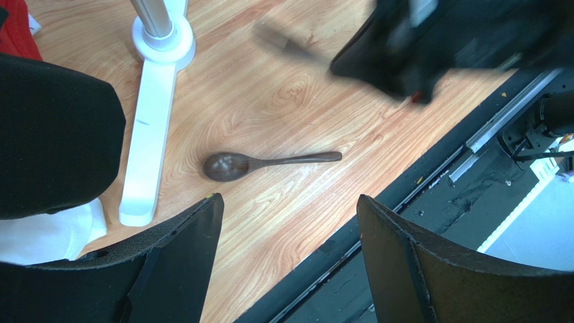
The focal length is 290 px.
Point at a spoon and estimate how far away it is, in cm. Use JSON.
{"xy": [228, 166], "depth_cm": 30.3}
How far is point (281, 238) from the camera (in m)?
0.337
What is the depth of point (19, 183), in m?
0.106
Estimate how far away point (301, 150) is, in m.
0.345
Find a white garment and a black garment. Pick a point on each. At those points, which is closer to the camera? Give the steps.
White garment: pixel (42, 238), depth: about 17.5 cm
Black garment: pixel (63, 119), depth: about 12.0 cm
Compare the depths: 12.0 < 17.5
Closer to the camera: black garment
